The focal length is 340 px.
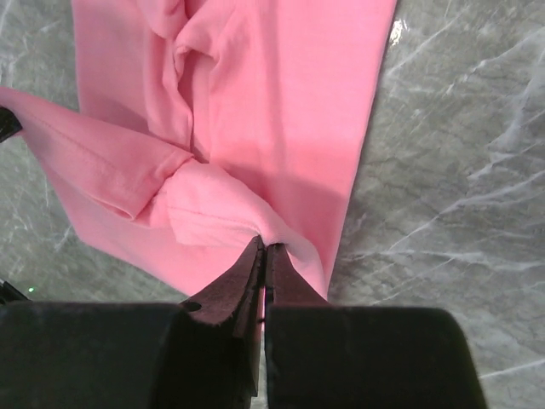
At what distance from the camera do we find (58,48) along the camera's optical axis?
25.5 cm

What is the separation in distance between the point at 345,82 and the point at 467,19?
61 millimetres

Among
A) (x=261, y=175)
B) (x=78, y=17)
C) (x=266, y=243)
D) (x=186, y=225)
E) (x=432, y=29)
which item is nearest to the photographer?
(x=266, y=243)

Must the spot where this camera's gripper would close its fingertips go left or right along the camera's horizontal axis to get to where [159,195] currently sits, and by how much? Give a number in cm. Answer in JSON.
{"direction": "left", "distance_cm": 6.9}

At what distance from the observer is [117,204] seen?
20.2cm

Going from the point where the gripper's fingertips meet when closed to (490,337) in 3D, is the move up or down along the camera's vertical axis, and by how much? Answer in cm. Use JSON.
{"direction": "down", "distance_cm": 6.3}

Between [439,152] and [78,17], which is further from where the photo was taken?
[78,17]

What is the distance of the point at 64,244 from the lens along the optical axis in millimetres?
345

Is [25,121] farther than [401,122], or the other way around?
[25,121]

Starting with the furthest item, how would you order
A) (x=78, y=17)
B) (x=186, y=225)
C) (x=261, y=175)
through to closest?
(x=78, y=17)
(x=261, y=175)
(x=186, y=225)

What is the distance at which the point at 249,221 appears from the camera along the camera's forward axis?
15.4 centimetres

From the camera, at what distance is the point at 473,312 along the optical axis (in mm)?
199

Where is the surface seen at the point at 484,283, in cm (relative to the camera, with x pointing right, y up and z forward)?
(11.8, -4.6, 19.0)

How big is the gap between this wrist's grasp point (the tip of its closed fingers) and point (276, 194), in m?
0.067

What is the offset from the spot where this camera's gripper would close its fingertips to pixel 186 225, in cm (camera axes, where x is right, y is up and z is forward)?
(-4.7, 0.6, 3.7)

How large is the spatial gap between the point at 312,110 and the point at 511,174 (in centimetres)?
10.7

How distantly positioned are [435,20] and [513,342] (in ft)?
0.608

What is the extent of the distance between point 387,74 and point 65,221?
0.323 meters

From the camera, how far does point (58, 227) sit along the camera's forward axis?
13.34 inches

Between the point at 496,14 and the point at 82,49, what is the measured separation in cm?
26.0

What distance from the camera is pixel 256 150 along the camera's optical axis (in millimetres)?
207

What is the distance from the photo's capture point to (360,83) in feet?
0.572

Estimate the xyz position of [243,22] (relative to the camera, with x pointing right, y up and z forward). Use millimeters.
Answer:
(-19, 99, 181)

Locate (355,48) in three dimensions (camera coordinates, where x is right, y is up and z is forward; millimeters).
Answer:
(39, 79, 170)

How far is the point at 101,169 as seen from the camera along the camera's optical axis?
0.652 feet

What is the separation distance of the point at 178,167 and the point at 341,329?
0.641 feet

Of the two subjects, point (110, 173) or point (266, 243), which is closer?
point (266, 243)
